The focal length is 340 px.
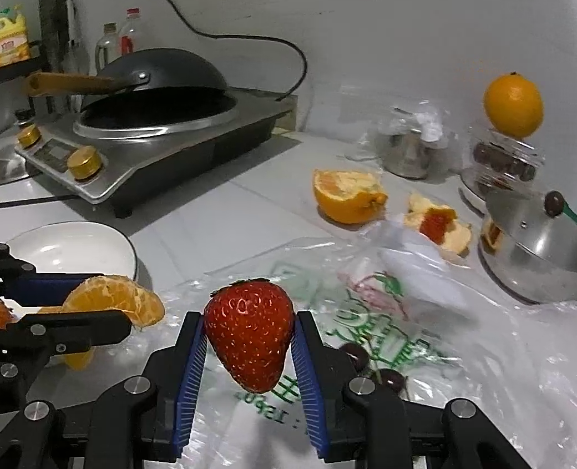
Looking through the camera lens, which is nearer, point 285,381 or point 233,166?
point 285,381

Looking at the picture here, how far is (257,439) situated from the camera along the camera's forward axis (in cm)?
19.3

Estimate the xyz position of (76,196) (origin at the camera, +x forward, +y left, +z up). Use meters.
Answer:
(0.422, 0.302, 0.055)

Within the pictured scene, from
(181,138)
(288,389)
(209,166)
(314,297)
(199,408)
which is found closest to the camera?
(199,408)

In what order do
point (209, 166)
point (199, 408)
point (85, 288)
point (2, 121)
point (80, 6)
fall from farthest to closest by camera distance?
point (2, 121) > point (80, 6) > point (209, 166) > point (199, 408) > point (85, 288)

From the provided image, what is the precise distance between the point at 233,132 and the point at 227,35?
33.9 centimetres

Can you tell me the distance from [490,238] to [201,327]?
35.3 centimetres

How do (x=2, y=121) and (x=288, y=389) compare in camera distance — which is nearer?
(x=288, y=389)

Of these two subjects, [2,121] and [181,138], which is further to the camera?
[2,121]

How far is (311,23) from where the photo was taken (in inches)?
22.60

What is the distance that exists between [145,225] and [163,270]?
0.287 feet

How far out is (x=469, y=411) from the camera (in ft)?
0.22

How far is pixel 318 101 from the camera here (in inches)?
25.70

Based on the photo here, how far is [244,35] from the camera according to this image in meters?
0.61

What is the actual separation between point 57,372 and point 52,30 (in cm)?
112.8

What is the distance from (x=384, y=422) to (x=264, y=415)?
6.61 inches

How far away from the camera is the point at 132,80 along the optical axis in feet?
1.54

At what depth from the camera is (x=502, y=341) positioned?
19.4cm

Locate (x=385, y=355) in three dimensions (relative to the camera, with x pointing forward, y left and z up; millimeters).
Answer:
(255, -79, -96)

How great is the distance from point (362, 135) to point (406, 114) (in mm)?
120

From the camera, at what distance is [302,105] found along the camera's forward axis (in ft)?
2.21

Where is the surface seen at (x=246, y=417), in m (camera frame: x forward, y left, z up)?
(0.206, 0.026, -0.123)

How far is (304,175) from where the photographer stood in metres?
0.52
